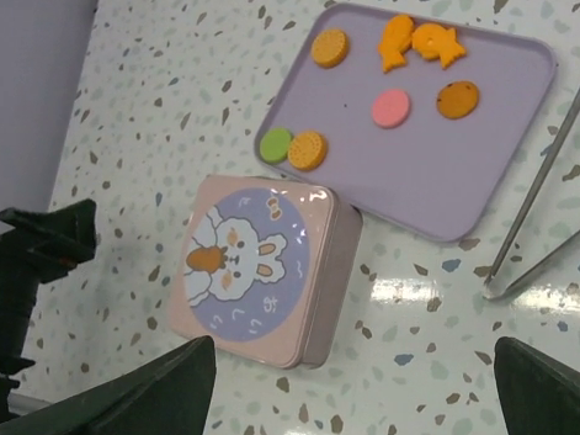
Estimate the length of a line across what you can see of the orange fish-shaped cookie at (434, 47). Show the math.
Physical size ≈ 4.2 cm
Opposite edges: (424, 58), (453, 28)
Size in the image = √((453 − 424)² + (58 − 28)²) = 42 px
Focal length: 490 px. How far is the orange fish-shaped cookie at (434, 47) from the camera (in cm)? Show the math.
Distance = focal length × physical size ÷ size in the image = 490 × 4.2 ÷ 42 = 49.0 cm
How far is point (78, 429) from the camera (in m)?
0.08
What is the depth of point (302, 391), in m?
0.52
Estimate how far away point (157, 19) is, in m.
0.76
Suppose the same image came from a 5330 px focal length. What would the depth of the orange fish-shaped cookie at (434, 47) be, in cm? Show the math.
Distance = focal length × physical size ÷ size in the image = 5330 × 4.2 ÷ 42 = 533.0 cm
